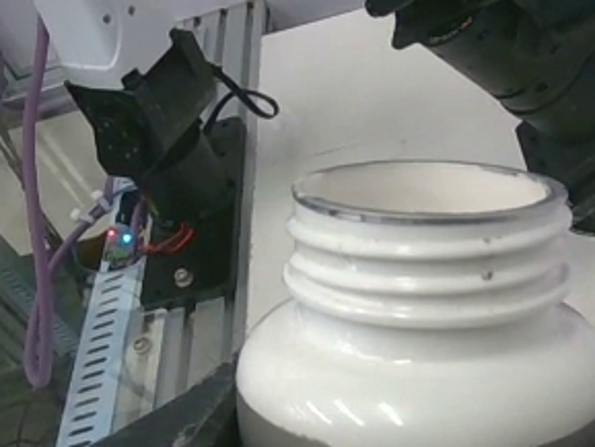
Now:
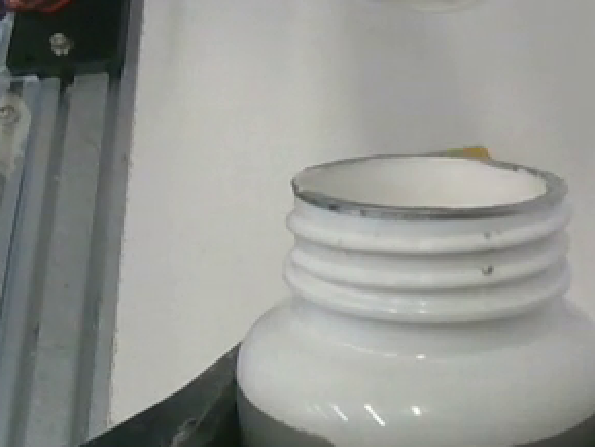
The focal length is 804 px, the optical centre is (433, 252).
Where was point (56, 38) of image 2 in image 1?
[179, 272]
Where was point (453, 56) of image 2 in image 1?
hidden
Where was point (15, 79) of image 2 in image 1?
[147, 312]
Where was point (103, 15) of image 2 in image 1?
[219, 245]
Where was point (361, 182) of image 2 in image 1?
moved
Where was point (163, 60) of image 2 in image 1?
[270, 277]
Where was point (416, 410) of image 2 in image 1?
moved
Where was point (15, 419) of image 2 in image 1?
out of view
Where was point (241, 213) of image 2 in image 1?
hidden
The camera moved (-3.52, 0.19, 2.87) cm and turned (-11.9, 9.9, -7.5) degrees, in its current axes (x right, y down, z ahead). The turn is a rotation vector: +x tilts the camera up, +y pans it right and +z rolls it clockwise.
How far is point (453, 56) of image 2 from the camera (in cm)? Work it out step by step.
In image 1: hidden, so can't triangulate
Depth by eye ≈ 49.5 cm
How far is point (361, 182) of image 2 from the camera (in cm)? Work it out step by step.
In image 1: it moved, so can't triangulate
Depth by eye ≈ 11.2 cm
